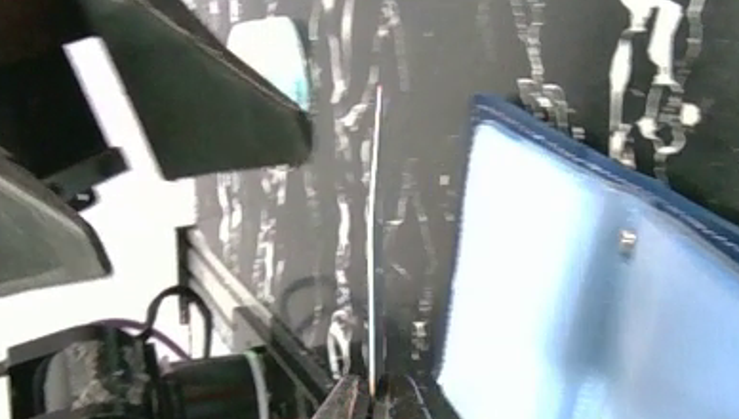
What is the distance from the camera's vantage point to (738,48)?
0.17 metres

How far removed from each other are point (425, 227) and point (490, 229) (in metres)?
0.07

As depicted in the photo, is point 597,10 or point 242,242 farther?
point 242,242

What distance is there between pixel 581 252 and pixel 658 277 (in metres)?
0.03

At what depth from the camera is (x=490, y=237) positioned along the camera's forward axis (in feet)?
0.81

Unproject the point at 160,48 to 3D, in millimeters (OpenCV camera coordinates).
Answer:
(-62, -47, 257)

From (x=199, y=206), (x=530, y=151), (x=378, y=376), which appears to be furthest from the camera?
(x=199, y=206)

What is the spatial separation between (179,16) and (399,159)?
106mm

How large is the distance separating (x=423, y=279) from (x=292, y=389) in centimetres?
20.2

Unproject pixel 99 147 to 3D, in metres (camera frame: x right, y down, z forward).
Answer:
(-0.090, -0.020, 0.286)

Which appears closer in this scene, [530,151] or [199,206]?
[530,151]

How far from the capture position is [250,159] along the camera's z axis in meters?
0.26

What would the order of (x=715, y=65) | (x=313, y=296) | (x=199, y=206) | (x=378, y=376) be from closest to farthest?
(x=715, y=65)
(x=378, y=376)
(x=313, y=296)
(x=199, y=206)

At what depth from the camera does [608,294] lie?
0.657 ft

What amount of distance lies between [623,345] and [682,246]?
3.3 centimetres

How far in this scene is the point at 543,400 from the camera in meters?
0.22

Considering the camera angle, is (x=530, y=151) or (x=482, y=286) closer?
(x=530, y=151)

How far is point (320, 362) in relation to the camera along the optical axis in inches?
17.29

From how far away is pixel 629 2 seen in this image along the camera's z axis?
20.0 cm

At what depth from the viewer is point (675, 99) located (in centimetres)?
18.5

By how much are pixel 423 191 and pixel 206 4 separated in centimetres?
40.2

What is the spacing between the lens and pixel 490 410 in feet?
0.82

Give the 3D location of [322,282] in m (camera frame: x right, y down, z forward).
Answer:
(-0.023, 0.038, 0.423)
